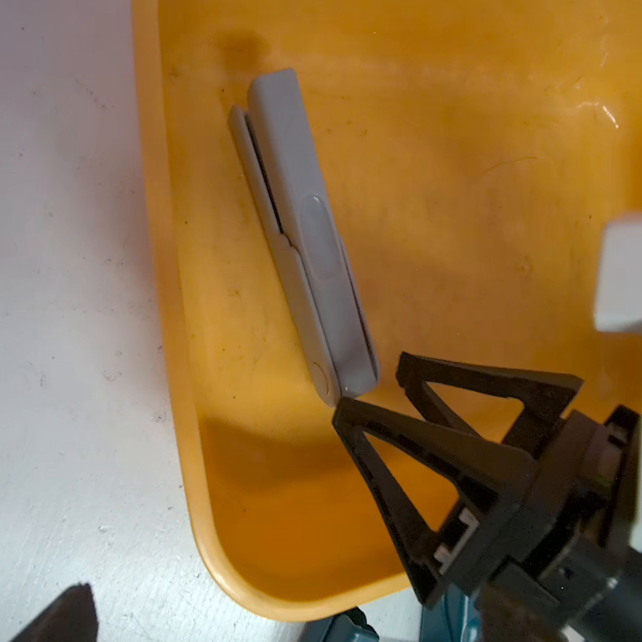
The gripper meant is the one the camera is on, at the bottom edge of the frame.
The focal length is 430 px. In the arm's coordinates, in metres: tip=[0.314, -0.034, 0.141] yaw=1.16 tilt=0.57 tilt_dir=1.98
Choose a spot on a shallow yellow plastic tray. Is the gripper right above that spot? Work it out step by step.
Shallow yellow plastic tray: pixel (510, 116)
Spot straight below the gripper: (213, 514)
Gap right in the image ≈ 0.210 m
Gap up in the image ≈ 0.189 m
Image right, in the arm's axes = (cos(yaw), sin(yaw)) = (cos(1.16), sin(1.16)) = (0.399, 0.917)
Image up, in the arm's axes = (-sin(yaw), cos(yaw)) = (-0.917, 0.399)
Move = gap right × image right + gap up × image up = 0.210 × (0.399, 0.917) + 0.189 × (-0.917, 0.399) = (-0.090, 0.268) m
Target = tip + move = (0.314, -0.034) + (-0.090, 0.268) = (0.224, 0.234) m
Length of the move = √((-0.090)² + 0.268²) = 0.283 m
Lined up (within 0.02 m)? 0.283 ≥ 0.02, so no
